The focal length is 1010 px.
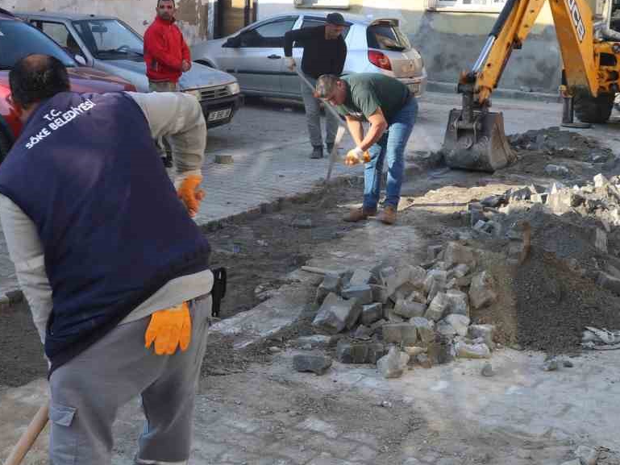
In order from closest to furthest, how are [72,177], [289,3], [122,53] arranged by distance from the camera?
[72,177]
[122,53]
[289,3]

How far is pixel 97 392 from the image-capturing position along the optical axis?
352cm

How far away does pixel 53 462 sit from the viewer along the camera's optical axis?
360 centimetres

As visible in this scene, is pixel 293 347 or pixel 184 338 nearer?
pixel 184 338

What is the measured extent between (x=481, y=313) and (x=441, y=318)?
341 mm

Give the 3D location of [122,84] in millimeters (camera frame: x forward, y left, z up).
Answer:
(10278, 1910, 1516)

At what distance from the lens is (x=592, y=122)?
16.2m

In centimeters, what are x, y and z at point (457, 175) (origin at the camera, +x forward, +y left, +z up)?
(1158, -169, 66)

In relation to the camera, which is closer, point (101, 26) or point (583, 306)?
point (583, 306)

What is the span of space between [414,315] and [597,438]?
1590 millimetres

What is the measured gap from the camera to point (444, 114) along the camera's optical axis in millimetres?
17148

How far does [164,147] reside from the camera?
10.6m

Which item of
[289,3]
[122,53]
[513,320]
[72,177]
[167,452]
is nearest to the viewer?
[72,177]

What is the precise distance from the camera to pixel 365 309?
6.25m

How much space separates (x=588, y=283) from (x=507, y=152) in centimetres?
524

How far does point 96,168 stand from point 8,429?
198cm

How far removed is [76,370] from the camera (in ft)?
11.5

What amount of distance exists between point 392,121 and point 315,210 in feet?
4.26

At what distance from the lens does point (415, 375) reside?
5693 millimetres

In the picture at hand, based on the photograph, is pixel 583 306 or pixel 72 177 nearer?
pixel 72 177

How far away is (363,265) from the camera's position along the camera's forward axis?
781cm

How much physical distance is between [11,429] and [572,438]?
2685 mm

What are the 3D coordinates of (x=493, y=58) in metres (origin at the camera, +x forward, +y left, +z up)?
(11.84, -2.16, 2.05)
